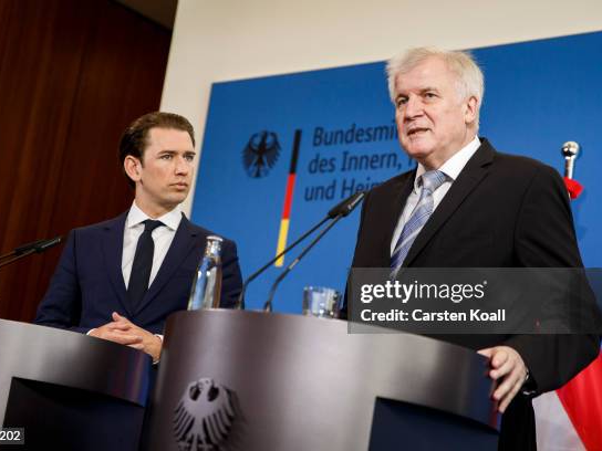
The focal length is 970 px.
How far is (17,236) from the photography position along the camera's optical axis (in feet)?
22.7

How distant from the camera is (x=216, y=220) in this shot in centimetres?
569

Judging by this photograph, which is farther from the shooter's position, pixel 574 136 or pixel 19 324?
pixel 574 136

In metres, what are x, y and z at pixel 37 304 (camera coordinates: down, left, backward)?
(0.58, 1.94, -7.13)

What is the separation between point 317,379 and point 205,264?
60 centimetres

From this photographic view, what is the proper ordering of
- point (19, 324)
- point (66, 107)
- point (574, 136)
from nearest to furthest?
1. point (19, 324)
2. point (574, 136)
3. point (66, 107)

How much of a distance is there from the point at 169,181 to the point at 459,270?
167cm

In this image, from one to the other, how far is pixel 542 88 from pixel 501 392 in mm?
2925

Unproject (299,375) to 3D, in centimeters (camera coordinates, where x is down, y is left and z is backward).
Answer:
(28, 0, -185)

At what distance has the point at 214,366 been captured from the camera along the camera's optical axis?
1.90m

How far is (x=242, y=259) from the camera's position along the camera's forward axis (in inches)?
215

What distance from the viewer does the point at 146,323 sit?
11.2 feet

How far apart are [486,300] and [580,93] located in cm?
247

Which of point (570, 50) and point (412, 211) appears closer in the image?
point (412, 211)

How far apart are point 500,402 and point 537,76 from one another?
2960 mm

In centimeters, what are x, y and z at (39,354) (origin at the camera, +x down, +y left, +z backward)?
(33, 66, -245)

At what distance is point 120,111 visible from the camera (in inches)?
301

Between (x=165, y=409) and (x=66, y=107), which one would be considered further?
(x=66, y=107)

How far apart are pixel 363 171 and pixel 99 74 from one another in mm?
3177

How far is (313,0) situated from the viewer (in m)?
5.78

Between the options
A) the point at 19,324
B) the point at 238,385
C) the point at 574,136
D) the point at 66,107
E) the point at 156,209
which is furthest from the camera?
the point at 66,107

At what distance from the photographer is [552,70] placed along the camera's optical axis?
4.66 meters

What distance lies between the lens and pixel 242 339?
1889 millimetres
